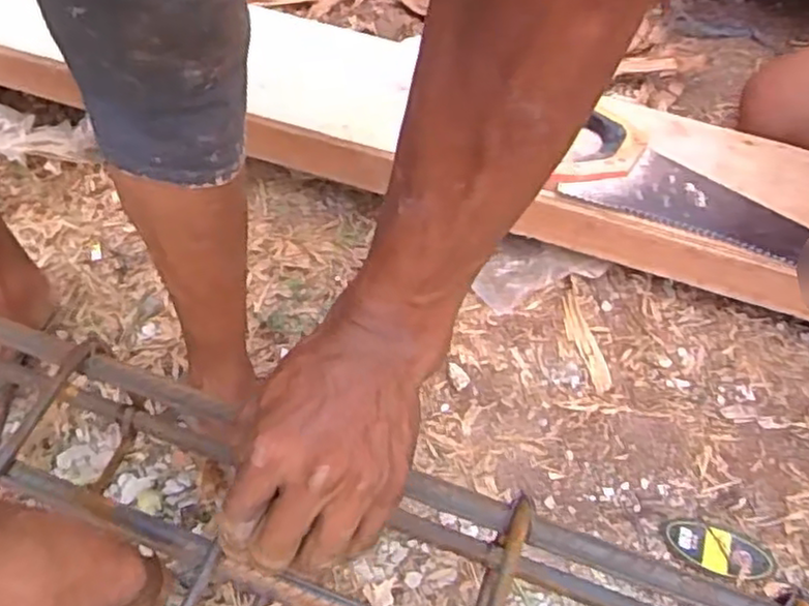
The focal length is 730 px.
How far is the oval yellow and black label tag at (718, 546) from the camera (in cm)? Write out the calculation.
Opposite edges: (661, 531), (775, 569)
True size ≈ 10.4 cm
Apparent size = √((775 - 661)² + (569 - 531)²) = 120 px
Distance from the camera = focal length · true size / apparent size = 730 · 10.4 / 120 = 63.3 cm
